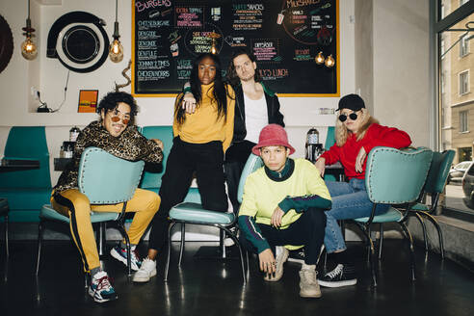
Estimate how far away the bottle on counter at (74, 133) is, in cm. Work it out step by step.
Edges: (77, 126), (69, 140)
Actual span across the line of sight ≈ 17.2 cm
Span in pixels = sqrt((77 - 69)^2 + (140 - 126)^2) = 16 px
Focal length ≈ 350 px
Distance = focal length * actual span / span in pixels = 350 * 17.2 / 16 = 376.2 cm
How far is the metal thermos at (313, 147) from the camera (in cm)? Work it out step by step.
Edges: (313, 127), (313, 162)
Actual span across the line of sight ≈ 33.7 cm
Span in pixels = 162 - 127 = 35 px
Distance = focal length * actual span / span in pixels = 350 * 33.7 / 35 = 337.0 cm
